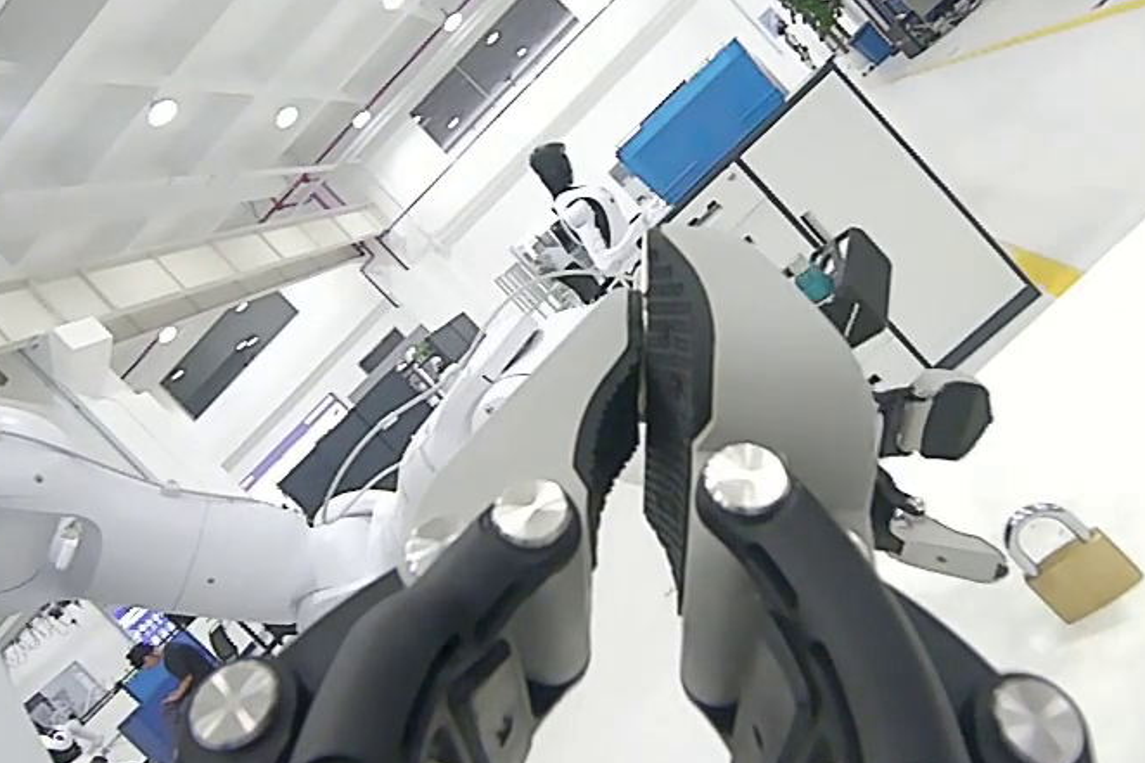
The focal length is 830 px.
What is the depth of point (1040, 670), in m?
0.401
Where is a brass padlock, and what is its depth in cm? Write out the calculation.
Pixel: (1090, 571)
Opposite edges: (1033, 590), (1094, 529)
Apparent size = sqrt((1094 - 1033)^2 + (590 - 529)^2) = 86 px
True size ≈ 4.2 cm
Depth = focal length * true size / apparent size = 830 * 4.2 / 86 = 40.5 cm
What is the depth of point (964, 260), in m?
2.262
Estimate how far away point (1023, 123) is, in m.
3.450
